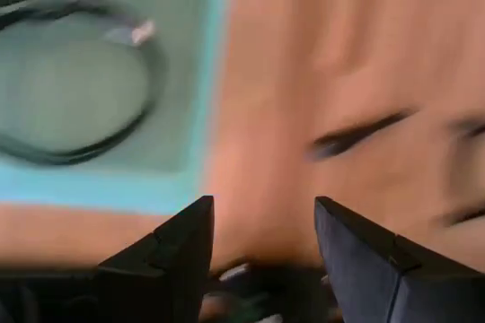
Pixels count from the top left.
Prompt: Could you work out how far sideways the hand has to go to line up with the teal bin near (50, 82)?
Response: left 16.4 cm

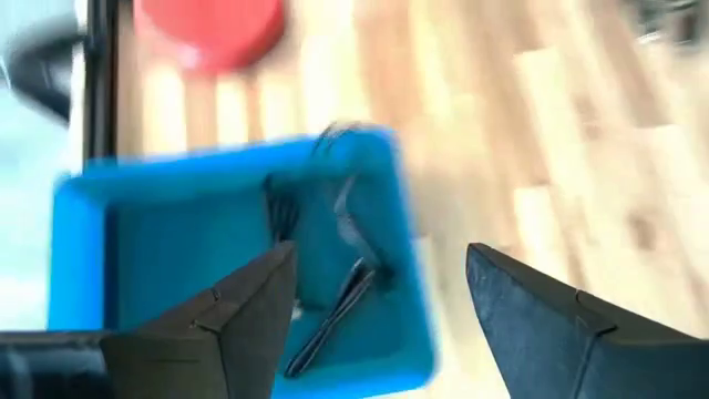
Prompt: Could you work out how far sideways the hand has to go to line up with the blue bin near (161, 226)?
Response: left 18.5 cm

